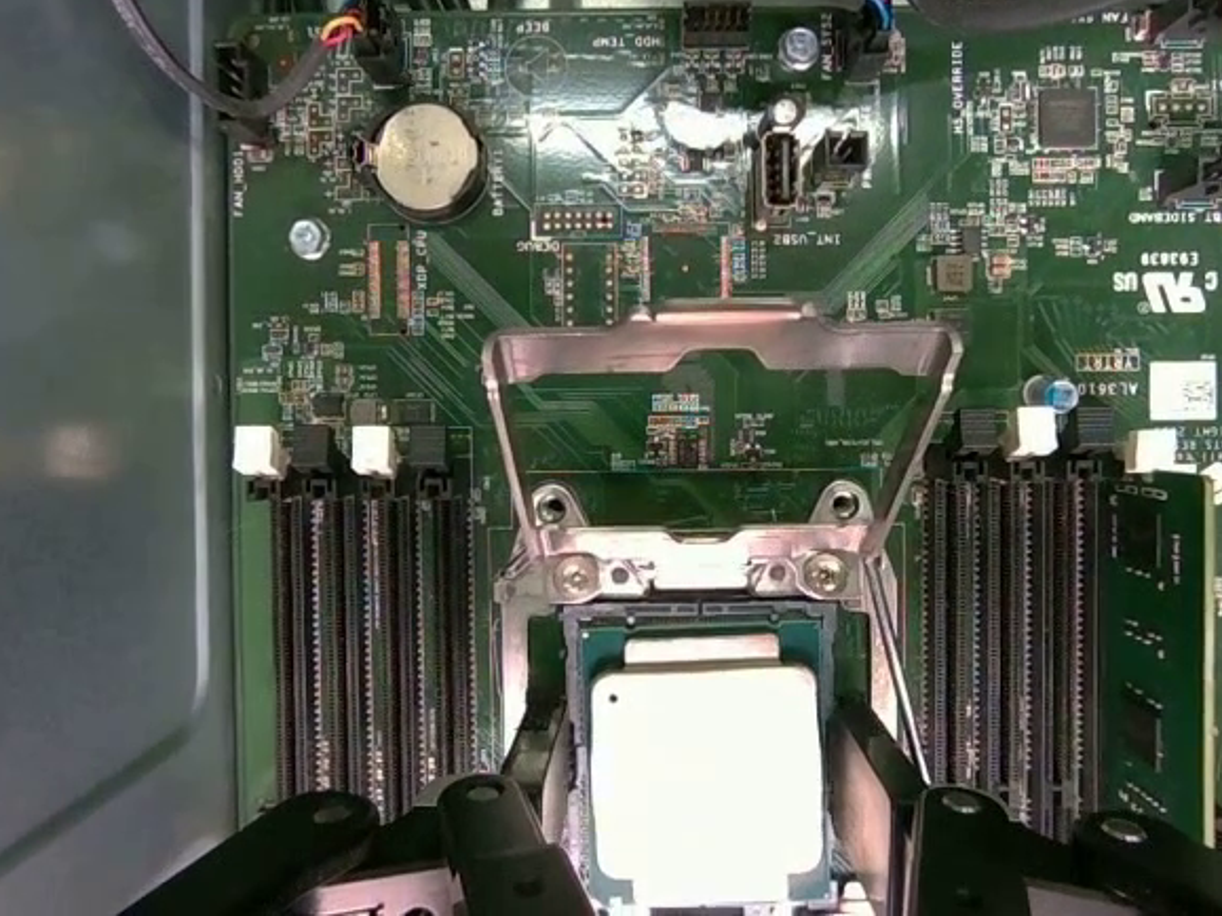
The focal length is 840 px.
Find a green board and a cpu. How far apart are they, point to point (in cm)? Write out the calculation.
Green board: at (606, 178), depth ≈ 16.2 cm
Cpu: at (705, 779), depth ≈ 14.7 cm
Offset in the image plane ≈ 11.2 cm
Depth offset = 16.2 − 14.7 = 1.5 cm
Total distance = √(offset in the image plane² + depth offset²) = √(11.2² + 1.5²) = 11.3 cm
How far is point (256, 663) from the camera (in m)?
0.161
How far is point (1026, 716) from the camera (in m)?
0.160
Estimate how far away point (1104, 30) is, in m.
0.162
